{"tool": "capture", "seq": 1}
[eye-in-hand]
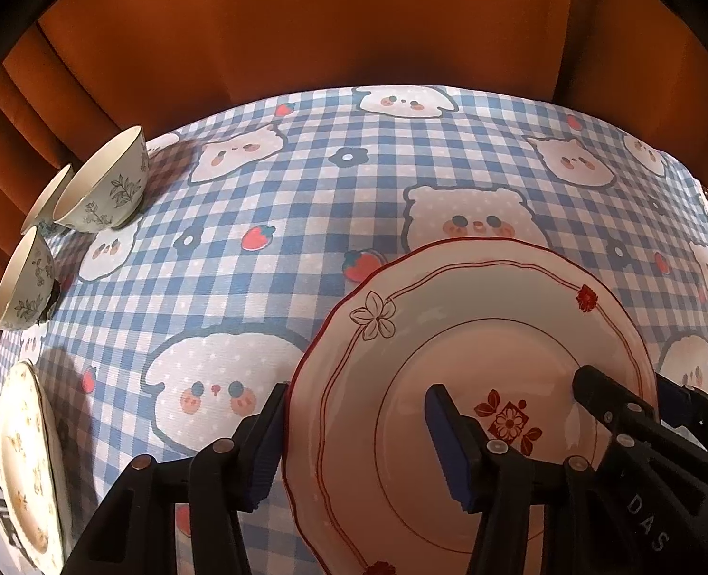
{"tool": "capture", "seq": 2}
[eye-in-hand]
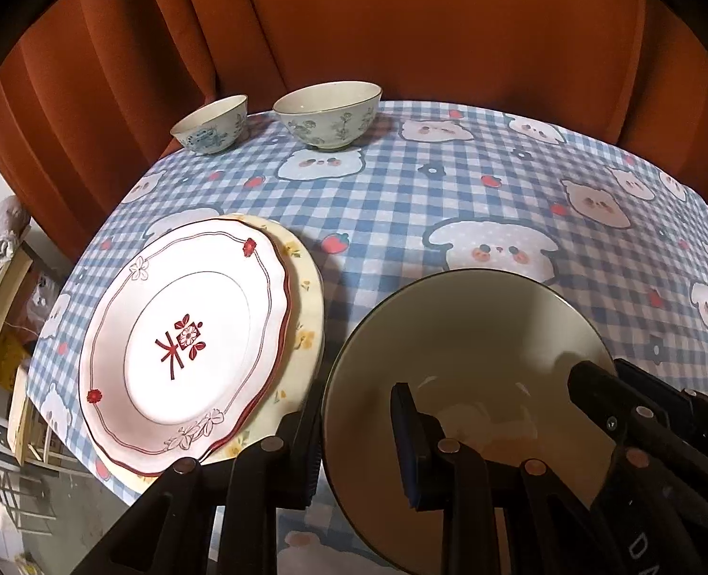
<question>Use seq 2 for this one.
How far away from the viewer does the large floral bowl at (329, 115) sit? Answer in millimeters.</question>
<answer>Looks like 258mm.</answer>
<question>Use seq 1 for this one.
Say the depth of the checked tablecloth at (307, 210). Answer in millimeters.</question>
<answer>I'd say 196mm.</answer>
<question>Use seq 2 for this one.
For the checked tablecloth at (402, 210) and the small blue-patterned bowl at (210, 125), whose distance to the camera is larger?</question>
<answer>It would be the small blue-patterned bowl.</answer>
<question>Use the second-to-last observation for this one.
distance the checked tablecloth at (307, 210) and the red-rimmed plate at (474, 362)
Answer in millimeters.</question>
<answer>That's roughly 143mm.</answer>
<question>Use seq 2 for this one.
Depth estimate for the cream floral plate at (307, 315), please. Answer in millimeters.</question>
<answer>Maybe 150mm.</answer>
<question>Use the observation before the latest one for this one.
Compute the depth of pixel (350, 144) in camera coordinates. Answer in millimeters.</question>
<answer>The depth is 232mm.</answer>
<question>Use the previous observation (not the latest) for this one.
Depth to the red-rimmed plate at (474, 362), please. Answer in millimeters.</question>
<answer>About 126mm from the camera.</answer>
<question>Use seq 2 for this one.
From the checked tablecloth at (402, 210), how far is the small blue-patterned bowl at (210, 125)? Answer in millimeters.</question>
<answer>Estimated: 284mm.</answer>
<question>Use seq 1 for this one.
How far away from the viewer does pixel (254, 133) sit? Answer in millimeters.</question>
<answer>Roughly 267mm.</answer>
